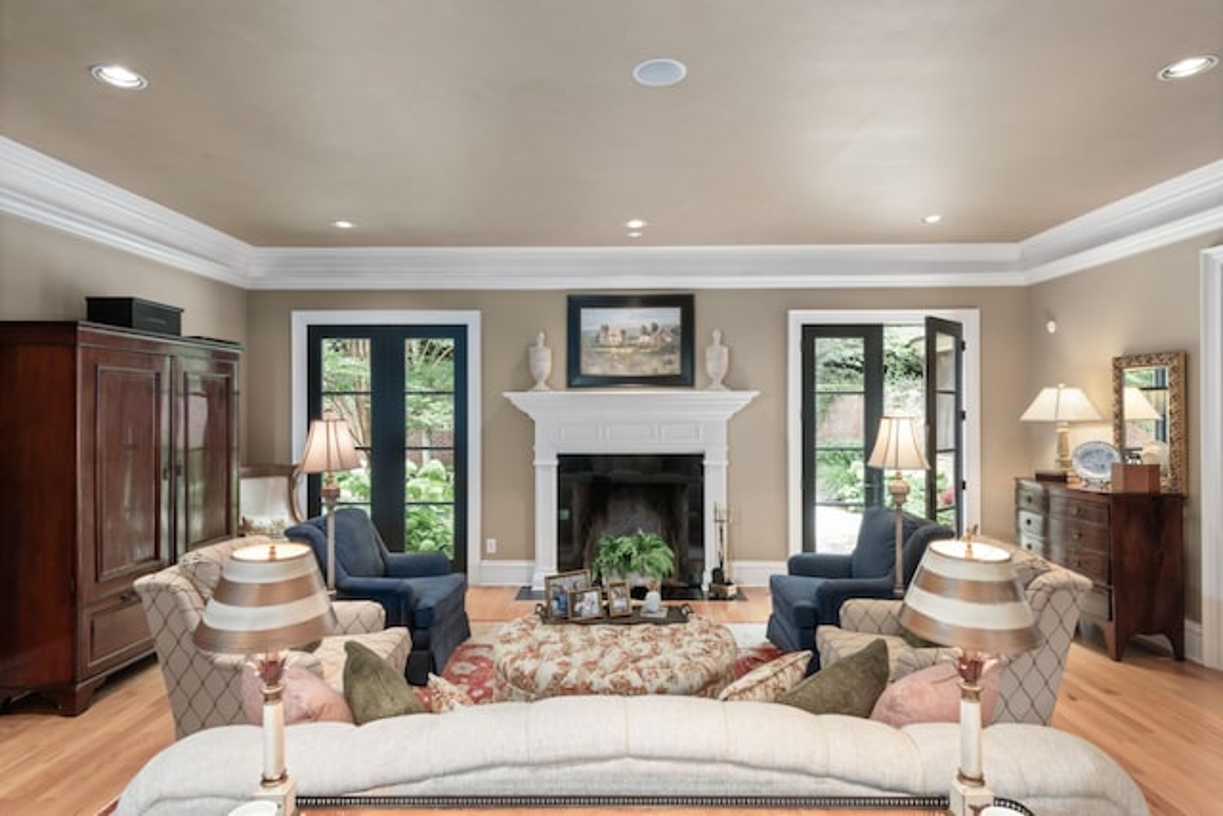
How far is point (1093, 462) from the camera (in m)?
4.465
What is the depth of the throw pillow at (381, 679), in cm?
172.0
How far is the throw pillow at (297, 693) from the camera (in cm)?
171.6
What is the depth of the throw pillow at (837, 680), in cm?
173.6
